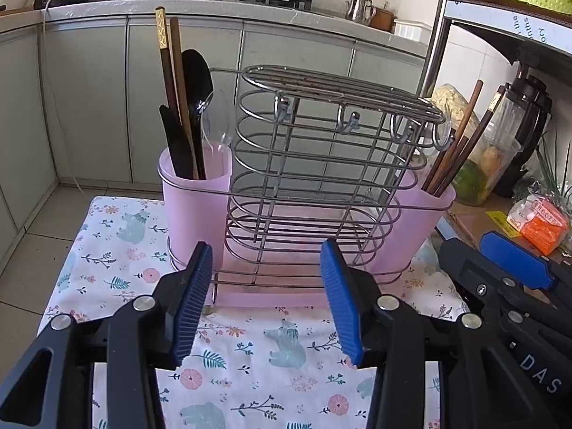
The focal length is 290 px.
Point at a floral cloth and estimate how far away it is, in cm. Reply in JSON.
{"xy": [266, 396], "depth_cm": 20.6}
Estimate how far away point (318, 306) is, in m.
0.30
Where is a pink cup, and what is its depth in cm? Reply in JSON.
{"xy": [195, 205], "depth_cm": 21.4}
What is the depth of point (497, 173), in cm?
45.4
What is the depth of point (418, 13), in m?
1.05
